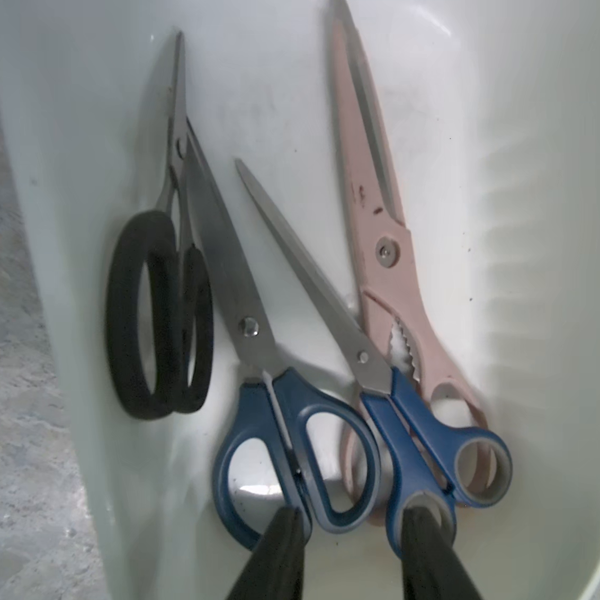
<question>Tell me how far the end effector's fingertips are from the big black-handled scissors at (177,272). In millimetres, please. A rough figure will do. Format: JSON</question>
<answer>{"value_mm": 80}</answer>
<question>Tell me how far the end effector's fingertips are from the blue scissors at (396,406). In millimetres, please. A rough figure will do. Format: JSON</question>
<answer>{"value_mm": 60}</answer>
